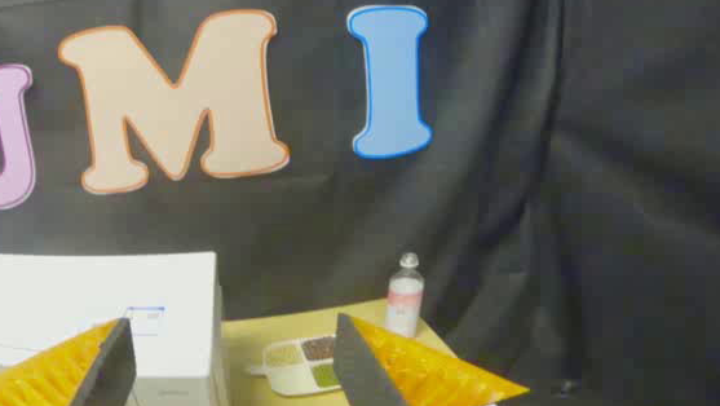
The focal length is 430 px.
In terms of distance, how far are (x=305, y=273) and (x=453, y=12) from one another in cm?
62.9

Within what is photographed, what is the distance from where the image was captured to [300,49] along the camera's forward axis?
62.5 centimetres

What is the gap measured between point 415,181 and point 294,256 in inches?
10.99

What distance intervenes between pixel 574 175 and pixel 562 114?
0.145 meters

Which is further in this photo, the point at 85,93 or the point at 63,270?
the point at 85,93

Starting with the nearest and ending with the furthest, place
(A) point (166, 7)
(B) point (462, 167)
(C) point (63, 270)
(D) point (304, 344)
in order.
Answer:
(C) point (63, 270)
(A) point (166, 7)
(D) point (304, 344)
(B) point (462, 167)

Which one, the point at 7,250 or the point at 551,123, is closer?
the point at 7,250

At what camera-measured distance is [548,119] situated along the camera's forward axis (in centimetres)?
83.7

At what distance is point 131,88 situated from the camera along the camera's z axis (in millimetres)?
554

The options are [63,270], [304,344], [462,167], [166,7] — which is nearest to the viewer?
[63,270]

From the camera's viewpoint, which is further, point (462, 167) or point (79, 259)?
point (462, 167)

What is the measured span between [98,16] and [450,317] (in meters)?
1.031

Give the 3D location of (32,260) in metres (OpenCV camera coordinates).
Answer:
(-0.475, 0.118, 0.471)

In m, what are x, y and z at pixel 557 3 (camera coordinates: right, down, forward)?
(0.476, -0.449, 0.732)

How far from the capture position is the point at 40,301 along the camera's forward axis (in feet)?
1.245

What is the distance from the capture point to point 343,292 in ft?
2.718

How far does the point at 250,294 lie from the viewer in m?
0.765

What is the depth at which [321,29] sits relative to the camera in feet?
2.048

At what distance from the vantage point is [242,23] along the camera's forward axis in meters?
0.576

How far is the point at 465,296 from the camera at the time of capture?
963 mm

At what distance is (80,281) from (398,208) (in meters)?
0.570

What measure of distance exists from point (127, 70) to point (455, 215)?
0.692m

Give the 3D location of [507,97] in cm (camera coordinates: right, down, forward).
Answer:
(31.6, -22.6, 78.8)
